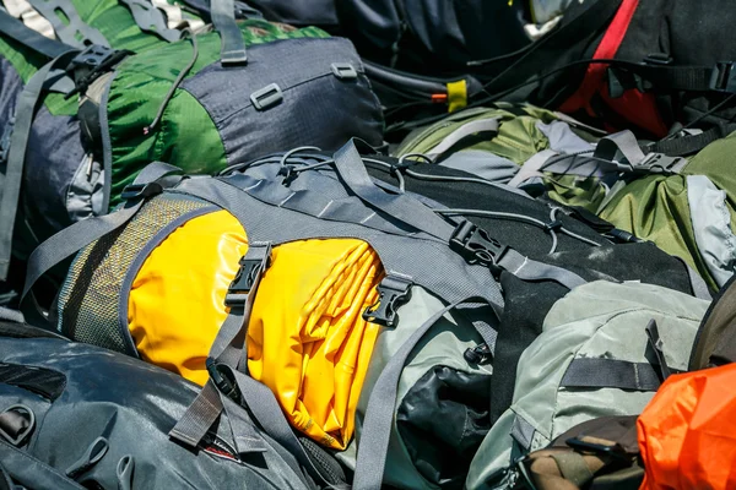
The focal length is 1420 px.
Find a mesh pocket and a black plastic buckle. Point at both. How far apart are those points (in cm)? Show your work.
Mesh pocket: pixel (111, 273), depth: about 152.4 cm
Black plastic buckle: pixel (477, 245), depth: about 141.6 cm
Offset in the image plane: about 38.7 cm
Depth offset = 152.4 - 141.6 = 10.8 cm
Total distance = sqrt(offset in the image plane^2 + depth offset^2) = sqrt(38.7^2 + 10.8^2) = 40.2 cm
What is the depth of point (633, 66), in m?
1.762
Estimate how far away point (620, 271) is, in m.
1.403
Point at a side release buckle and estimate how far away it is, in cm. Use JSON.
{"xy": [248, 275], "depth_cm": 142.3}
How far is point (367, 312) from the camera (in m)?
1.373
